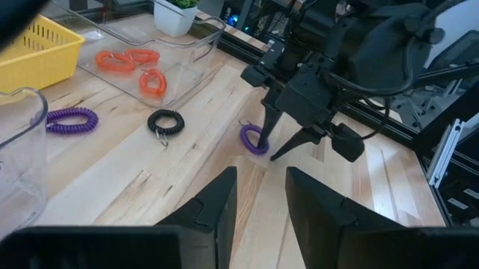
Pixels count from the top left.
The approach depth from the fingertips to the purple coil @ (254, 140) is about 26.9 cm.
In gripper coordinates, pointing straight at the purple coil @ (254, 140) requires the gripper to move down.
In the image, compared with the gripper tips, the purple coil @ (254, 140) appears higher.
